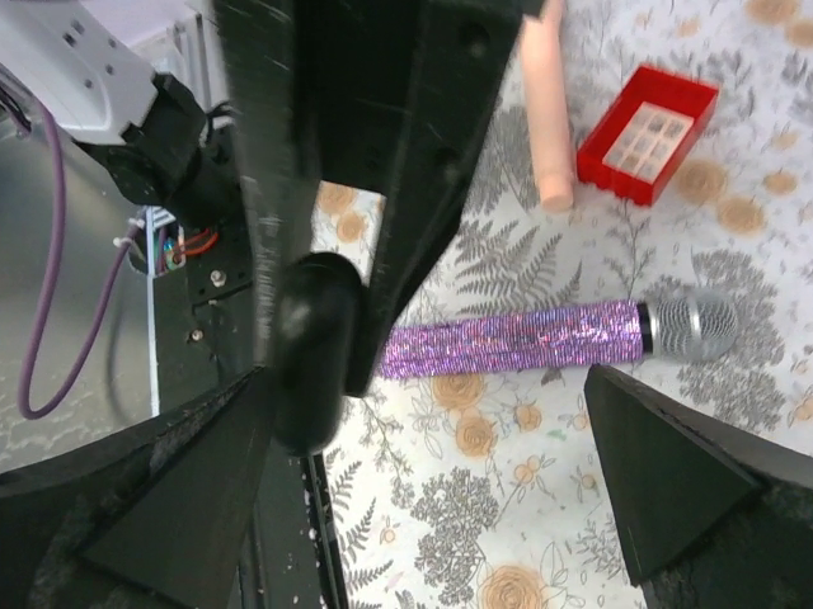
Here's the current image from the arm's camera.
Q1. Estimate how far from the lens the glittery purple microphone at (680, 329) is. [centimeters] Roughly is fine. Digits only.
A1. 33

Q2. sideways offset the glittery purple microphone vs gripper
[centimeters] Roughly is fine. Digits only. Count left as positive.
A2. -15

